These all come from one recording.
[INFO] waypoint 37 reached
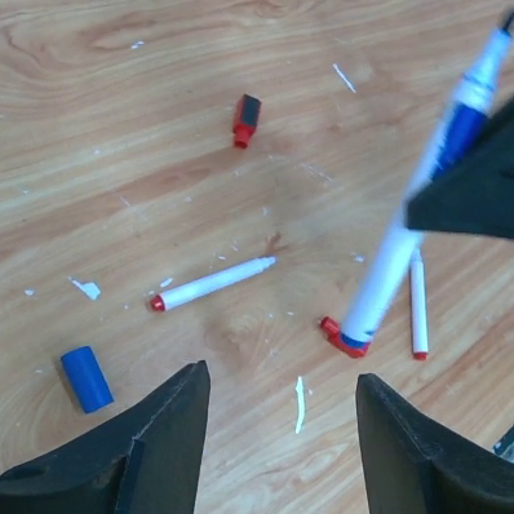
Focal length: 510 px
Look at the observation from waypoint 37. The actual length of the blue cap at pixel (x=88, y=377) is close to 3.1cm.
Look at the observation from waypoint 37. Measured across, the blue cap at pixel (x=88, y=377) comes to 1.5cm.
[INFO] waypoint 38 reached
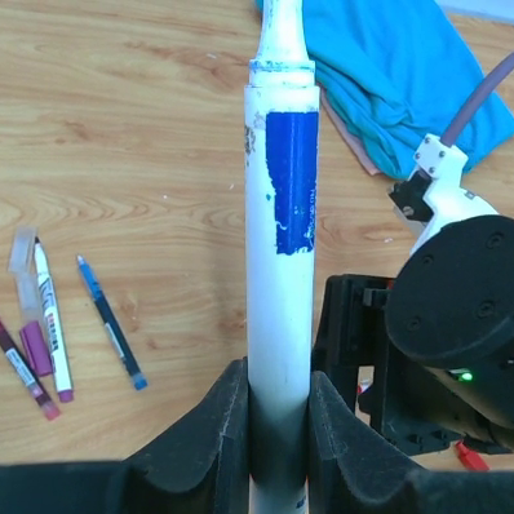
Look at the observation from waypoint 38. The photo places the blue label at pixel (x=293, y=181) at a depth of 9.8cm.
